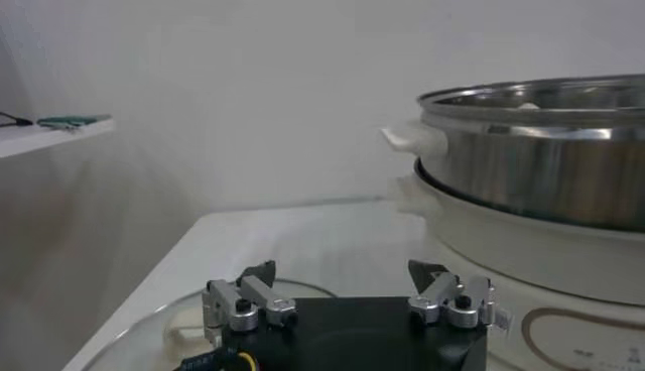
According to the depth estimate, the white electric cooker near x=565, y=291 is 0.23 meters from the camera.
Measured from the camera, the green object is 0.46 meters away.
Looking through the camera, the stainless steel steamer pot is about 0.20 meters away.
